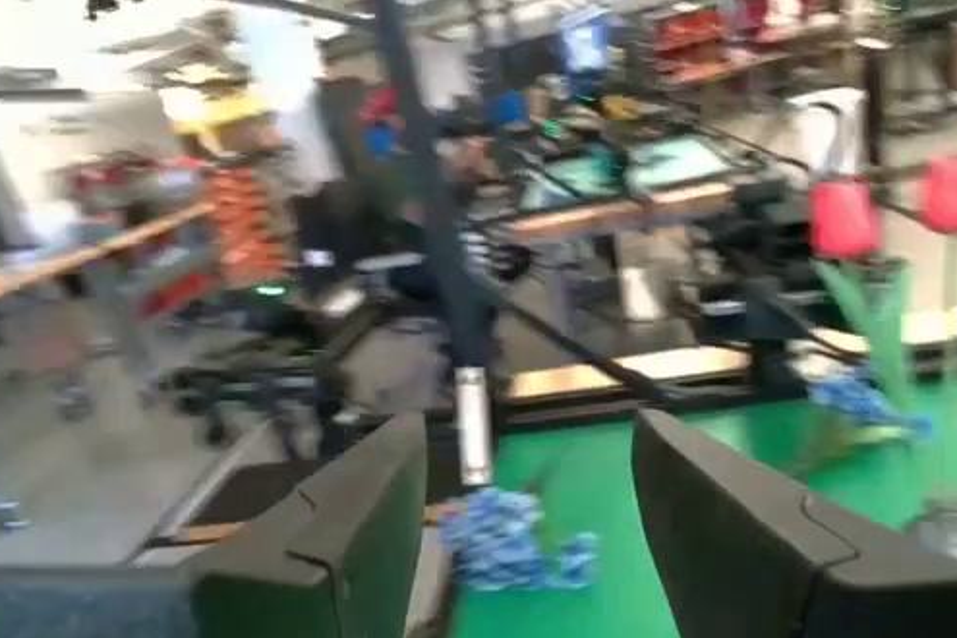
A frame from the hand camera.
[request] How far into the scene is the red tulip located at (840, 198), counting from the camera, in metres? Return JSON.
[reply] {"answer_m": 0.560}
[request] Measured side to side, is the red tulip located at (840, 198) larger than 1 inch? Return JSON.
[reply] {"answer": true}
